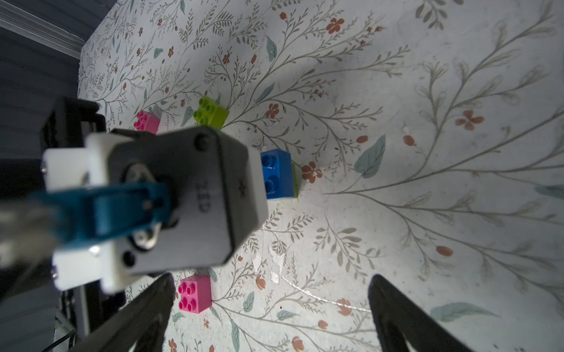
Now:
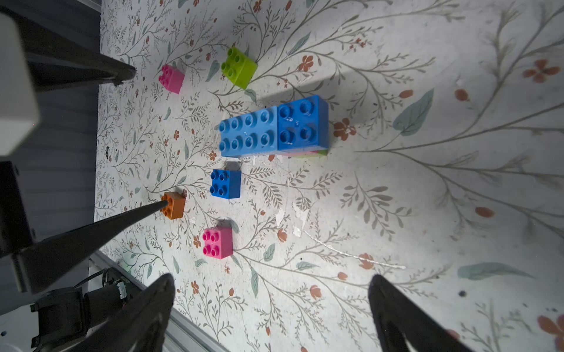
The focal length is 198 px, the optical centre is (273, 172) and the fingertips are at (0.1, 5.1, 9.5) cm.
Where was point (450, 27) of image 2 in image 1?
[392, 81]
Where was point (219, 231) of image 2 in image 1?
[196, 282]
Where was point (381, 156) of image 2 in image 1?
[347, 198]
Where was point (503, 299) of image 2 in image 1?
[475, 341]
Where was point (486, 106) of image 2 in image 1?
[431, 151]
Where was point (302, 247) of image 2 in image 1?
[281, 294]
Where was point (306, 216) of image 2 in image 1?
[283, 260]
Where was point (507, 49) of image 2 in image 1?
[439, 101]
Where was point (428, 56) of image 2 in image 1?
[376, 106]
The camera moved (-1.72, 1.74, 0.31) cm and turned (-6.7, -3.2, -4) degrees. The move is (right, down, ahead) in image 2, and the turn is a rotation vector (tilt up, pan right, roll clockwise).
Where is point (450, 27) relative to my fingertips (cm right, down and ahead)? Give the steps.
In image 1: (392, 81)
Lens distortion: small
With the camera's turn undone = (392, 81) rotated by (6.7, 3.2, 4) degrees = (424, 57)
Disparity in y = 57 − 27 = 30 px
Pixels from centre = 57 − 172 = -115 px
Depth = (focal length × move down − pixels from centre × move ahead) ÷ disparity = (198 × 1.74 − (-115) × 0.31) ÷ 30 = (344.52 − (-35.65)) ÷ 30 = 380.17 ÷ 30 = 12.7 cm
Right of the camera ≈ 11.4 cm
Down from the camera ≈ -8.7 cm
From the fingertips = (right, down, depth) − fingertips = (11.4, -8.7, 12.7) − (0.1, 5.1, 9.5) = (11.3, -13.8, 3.2) cm
Would closing now pinch that exact spot? no
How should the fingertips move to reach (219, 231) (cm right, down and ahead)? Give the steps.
In image 1: (196, 282)
Lens distortion: small, but non-square pixels can throw off triangulation
Depth by eye ≈ 23.8 cm
Right of the camera ≈ -6.5 cm
Down from the camera ≈ 6.7 cm
From the fingertips = (right, down, depth) − fingertips = (-6.5, 6.7, 23.8) − (0.1, 5.1, 9.5) = (-6.6, 1.6, 14.3) cm
Would closing now pinch that exact spot? no
